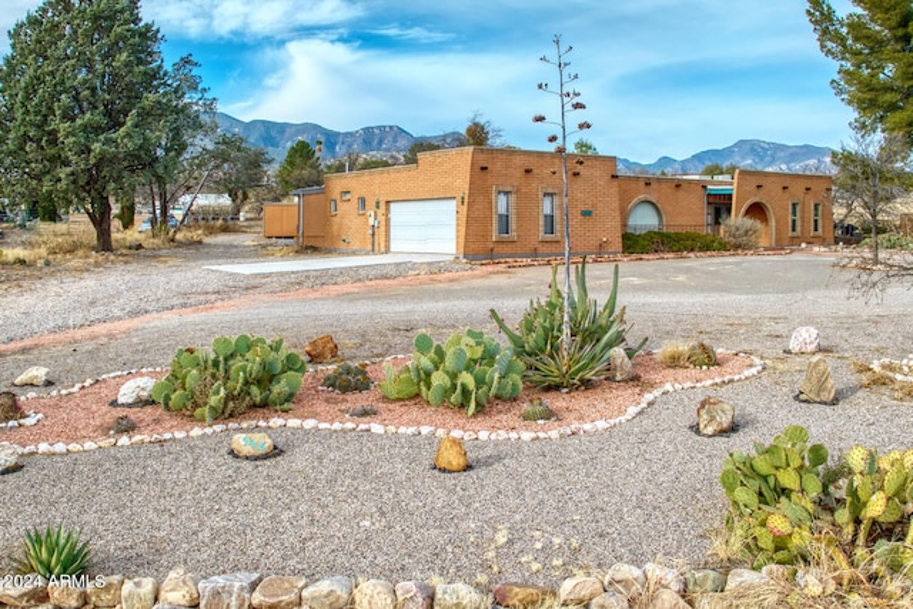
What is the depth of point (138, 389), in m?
6.207
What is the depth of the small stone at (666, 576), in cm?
319.9
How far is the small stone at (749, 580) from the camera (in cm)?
316.0
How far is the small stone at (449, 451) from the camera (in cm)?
462.5
